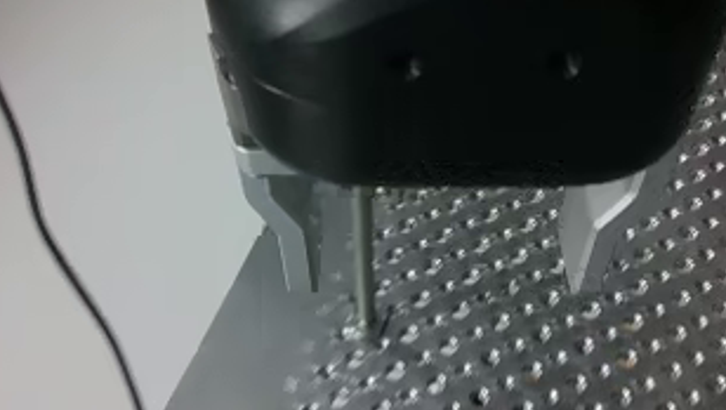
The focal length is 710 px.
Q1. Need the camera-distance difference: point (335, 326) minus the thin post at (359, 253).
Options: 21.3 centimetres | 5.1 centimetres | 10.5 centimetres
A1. 5.1 centimetres

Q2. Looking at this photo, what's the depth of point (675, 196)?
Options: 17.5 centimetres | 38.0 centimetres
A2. 38.0 centimetres

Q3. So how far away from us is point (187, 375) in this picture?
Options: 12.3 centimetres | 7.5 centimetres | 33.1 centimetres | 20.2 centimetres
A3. 33.1 centimetres

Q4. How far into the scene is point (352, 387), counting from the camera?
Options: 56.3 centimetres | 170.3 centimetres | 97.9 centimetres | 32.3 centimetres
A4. 32.3 centimetres

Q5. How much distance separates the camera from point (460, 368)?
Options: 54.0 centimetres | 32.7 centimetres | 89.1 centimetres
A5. 32.7 centimetres

